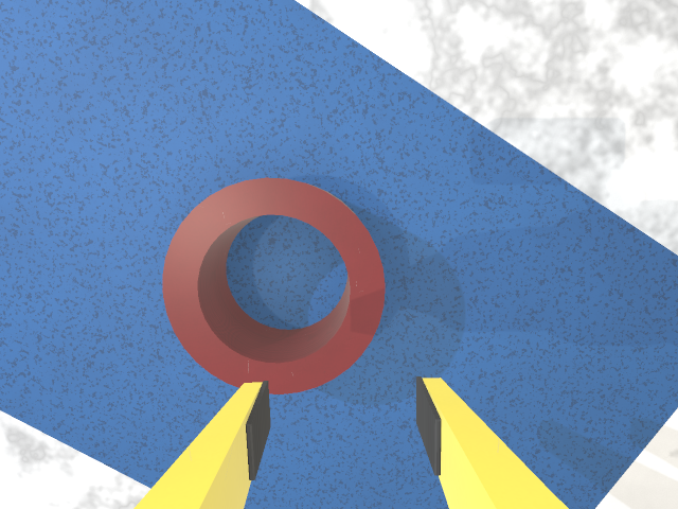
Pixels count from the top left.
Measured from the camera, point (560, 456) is 25.6 centimeters away.
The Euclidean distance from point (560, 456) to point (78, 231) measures 34.6 centimeters.
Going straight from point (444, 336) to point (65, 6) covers 29.4 centimeters.
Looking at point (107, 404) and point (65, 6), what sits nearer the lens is point (65, 6).
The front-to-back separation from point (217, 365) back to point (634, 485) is 6.6 centimeters.
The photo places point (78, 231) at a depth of 23.0 centimeters.
